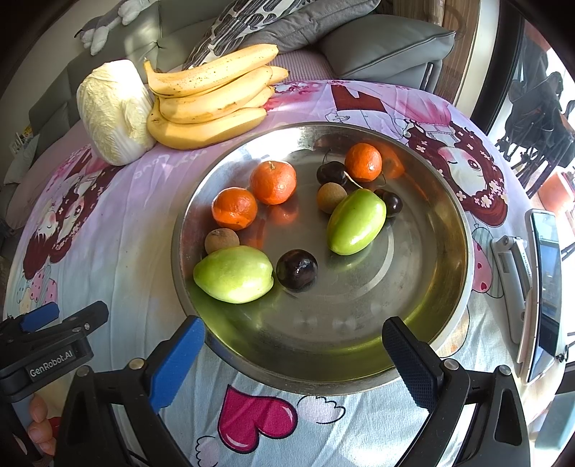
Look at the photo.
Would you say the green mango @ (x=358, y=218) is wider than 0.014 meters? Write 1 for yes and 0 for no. 1
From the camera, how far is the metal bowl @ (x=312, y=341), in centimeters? 14.2
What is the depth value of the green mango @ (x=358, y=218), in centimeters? 14.5
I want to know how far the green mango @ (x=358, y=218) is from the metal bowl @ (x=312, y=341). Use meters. 0.090
